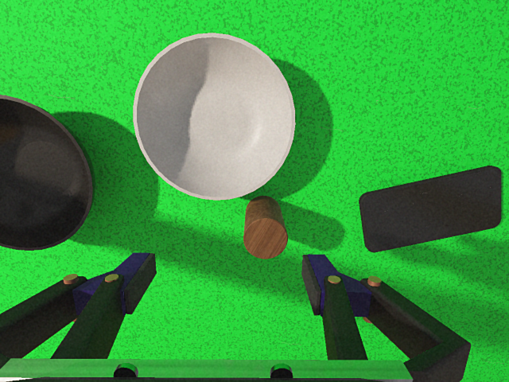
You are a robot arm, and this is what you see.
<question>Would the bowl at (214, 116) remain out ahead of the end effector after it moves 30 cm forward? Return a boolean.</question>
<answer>False</answer>
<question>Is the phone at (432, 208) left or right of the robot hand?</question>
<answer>right</answer>
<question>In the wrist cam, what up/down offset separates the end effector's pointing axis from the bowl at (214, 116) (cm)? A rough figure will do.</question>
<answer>up: 6</answer>
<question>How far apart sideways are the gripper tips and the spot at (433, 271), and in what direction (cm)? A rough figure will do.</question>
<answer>right: 22</answer>
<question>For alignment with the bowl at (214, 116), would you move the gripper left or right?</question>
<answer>left</answer>
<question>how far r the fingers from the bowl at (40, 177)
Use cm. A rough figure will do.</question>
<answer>27</answer>
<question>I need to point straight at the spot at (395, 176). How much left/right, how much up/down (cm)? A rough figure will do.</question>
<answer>right: 16, then up: 0</answer>
